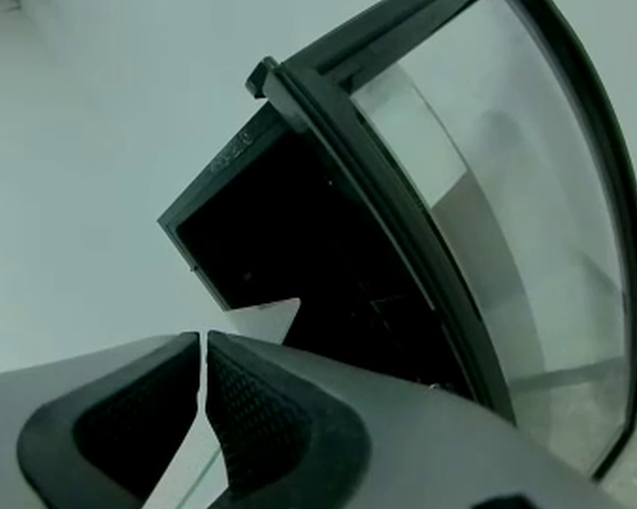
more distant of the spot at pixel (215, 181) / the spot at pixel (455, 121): The spot at pixel (455, 121).
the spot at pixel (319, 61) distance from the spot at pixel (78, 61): 128 centimetres.
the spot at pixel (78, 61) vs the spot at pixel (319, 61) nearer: The spot at pixel (319, 61).
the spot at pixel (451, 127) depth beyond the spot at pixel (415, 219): 35 centimetres.
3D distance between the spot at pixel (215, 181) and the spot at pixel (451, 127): 48 centimetres.
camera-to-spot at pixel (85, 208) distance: 78 centimetres.
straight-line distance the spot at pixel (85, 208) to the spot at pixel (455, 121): 113 centimetres.
